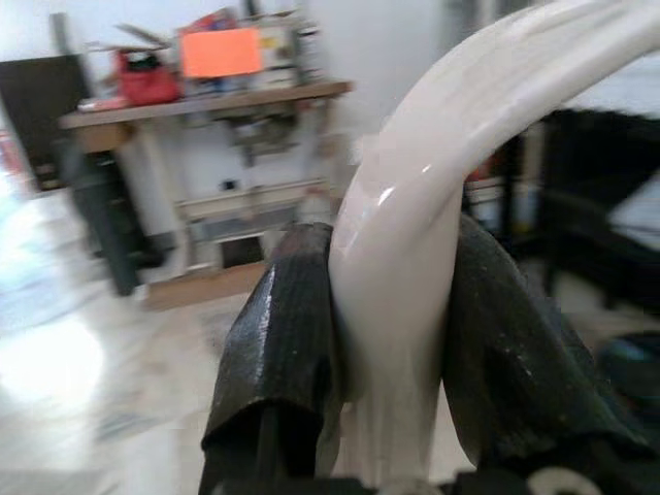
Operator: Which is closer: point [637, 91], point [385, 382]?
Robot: Point [385, 382].
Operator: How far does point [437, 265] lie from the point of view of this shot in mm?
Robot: Roughly 61 millimetres.
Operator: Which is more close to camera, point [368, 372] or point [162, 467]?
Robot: Point [368, 372].
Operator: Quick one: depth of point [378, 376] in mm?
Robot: Roughly 70 millimetres.
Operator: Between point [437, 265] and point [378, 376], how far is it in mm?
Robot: Roughly 23 millimetres.
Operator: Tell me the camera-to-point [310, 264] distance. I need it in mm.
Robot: Roughly 70 millimetres.
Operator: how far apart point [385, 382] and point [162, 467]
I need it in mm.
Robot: Roughly 1038 millimetres.
